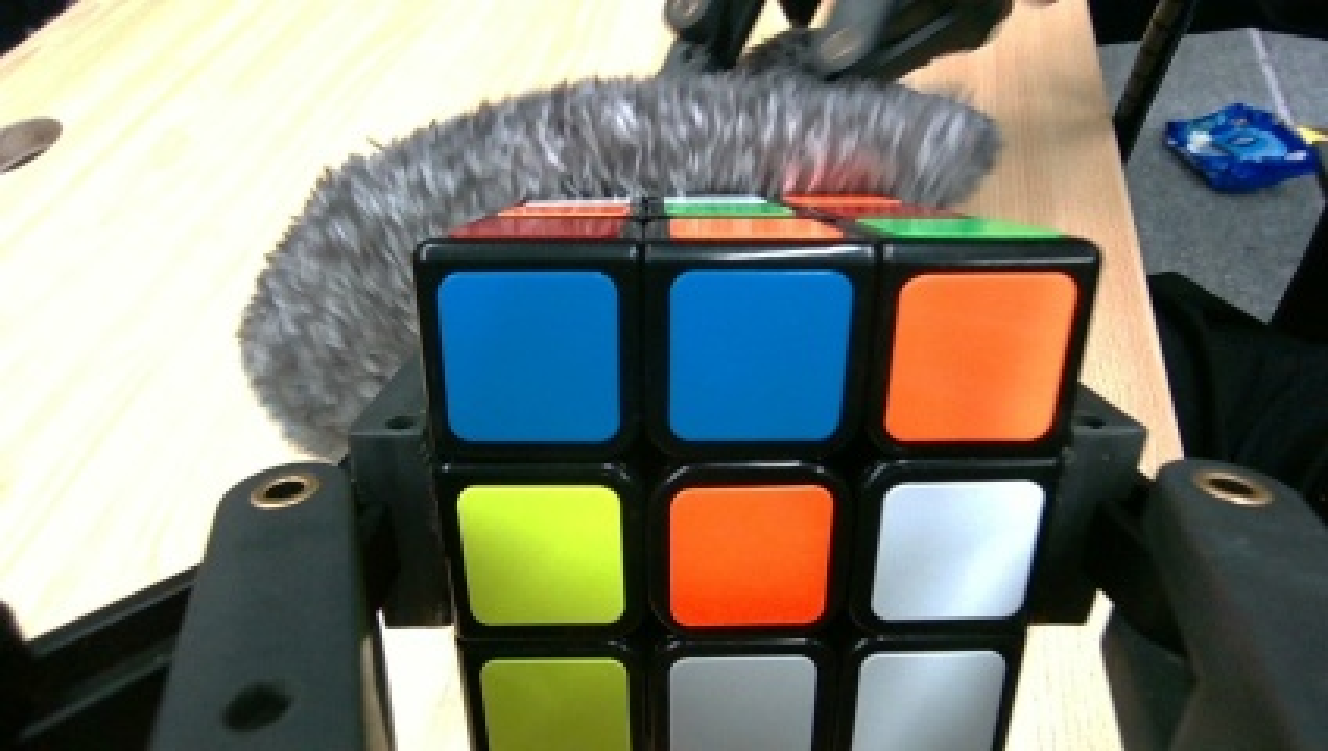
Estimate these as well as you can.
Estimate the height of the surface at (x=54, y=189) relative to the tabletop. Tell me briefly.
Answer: It's 0.0 centimeters up.
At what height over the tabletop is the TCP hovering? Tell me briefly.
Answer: The drop is 8.2 centimeters.
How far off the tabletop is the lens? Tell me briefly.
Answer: It's 17.8 centimeters up.
